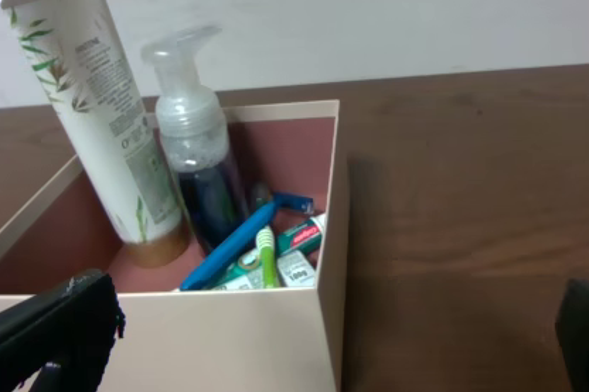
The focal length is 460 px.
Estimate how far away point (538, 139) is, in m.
0.445
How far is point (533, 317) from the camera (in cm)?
27.8
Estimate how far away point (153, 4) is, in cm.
57.4
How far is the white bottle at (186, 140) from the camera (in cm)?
29.3
